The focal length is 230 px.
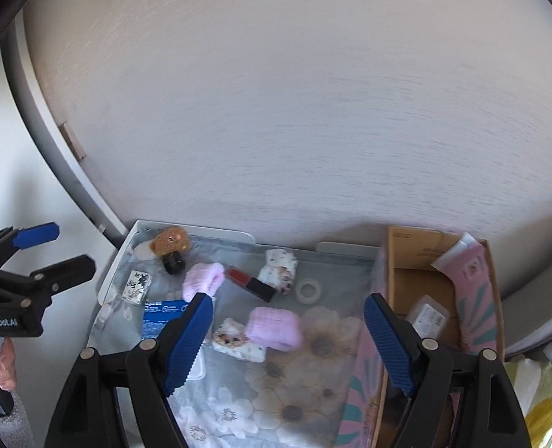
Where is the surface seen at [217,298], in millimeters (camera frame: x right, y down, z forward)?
(-93, 117, 346)

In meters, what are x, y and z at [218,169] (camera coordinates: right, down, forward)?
(-0.075, -0.072, 0.291)

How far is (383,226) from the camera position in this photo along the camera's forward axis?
296 millimetres

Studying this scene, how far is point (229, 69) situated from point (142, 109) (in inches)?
5.08

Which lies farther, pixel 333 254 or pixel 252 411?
pixel 333 254

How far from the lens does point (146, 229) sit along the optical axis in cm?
44.3

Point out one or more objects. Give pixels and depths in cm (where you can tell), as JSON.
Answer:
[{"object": "brown bottle", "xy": [171, 244], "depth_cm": 38.8}, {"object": "floral cloth", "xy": [286, 400], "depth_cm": 24.0}, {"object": "small printed card", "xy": [137, 285], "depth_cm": 36.1}, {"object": "blue packet", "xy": [158, 315], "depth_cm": 31.8}, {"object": "tape ring", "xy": [310, 290]}, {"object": "clear case", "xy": [428, 315]}]

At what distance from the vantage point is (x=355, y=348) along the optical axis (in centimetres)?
27.5

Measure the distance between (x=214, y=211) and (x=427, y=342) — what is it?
339 mm

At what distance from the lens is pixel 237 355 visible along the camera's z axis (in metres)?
0.273

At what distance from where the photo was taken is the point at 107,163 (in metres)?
0.317

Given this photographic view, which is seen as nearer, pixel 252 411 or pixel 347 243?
pixel 252 411

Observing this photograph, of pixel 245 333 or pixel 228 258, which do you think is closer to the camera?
pixel 245 333

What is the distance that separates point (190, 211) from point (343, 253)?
260 mm

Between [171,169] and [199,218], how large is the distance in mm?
108

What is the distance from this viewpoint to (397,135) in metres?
0.199

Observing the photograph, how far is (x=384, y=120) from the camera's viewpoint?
0.632 feet

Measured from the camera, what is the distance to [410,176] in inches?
8.94
